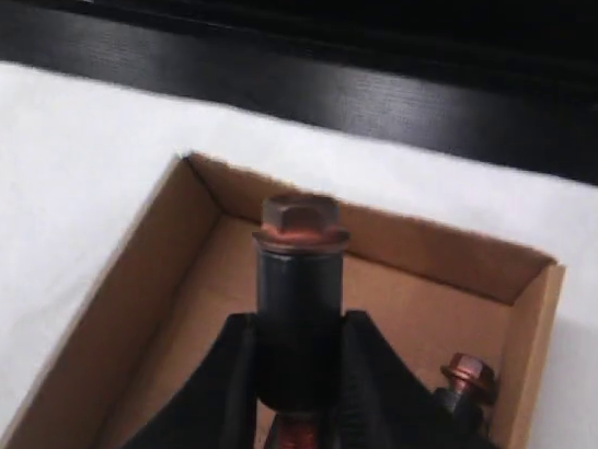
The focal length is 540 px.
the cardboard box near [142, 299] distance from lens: 226 mm
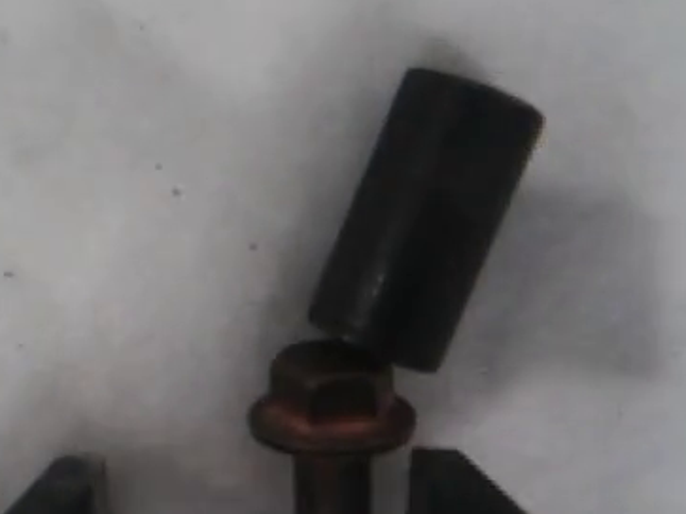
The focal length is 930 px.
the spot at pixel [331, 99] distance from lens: 123 mm
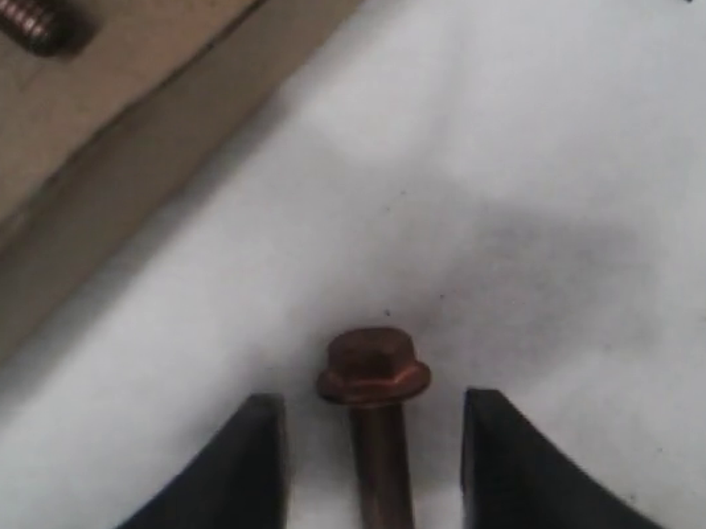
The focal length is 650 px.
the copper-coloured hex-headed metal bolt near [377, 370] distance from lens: 120 mm
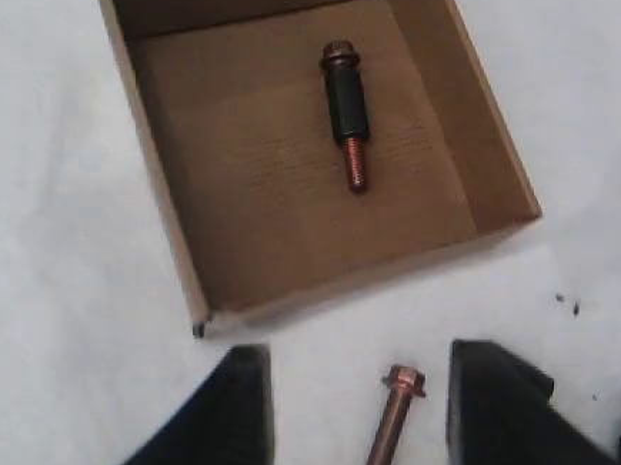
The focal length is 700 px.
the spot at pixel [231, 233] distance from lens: 323 mm
